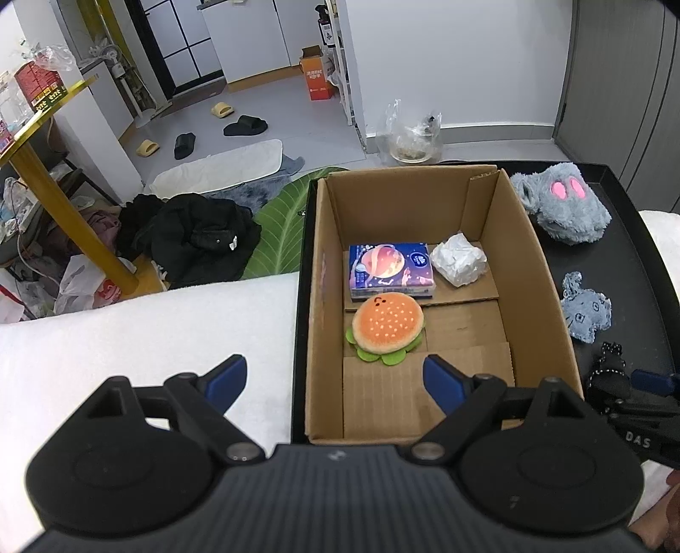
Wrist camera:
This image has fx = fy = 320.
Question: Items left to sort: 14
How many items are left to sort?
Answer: 14 items

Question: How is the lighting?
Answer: Bright and fairly even

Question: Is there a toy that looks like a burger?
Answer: Yes, there is a burger-shaped item with a sesame-seed bun and green edges.

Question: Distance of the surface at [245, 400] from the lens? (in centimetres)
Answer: 25.7

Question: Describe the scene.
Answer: An open cardboard box sits on a black tray on a white padded surface, holding a burger-shaped item, a purple and blue pack and a crumpled white item. Fuzzy grey-blue items lie on the tray to the right. Behind are slippers on a grey floor, a pile of dark clothing and a green leaf-shaped mat.

